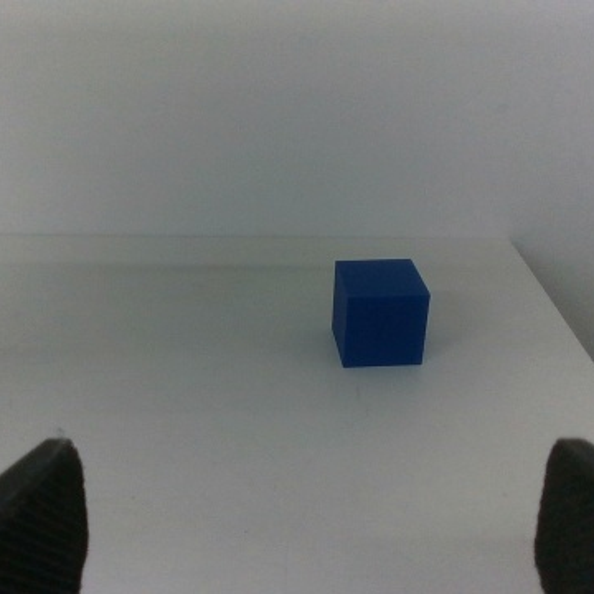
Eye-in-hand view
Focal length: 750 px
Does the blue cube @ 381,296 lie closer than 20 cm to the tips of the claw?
No.
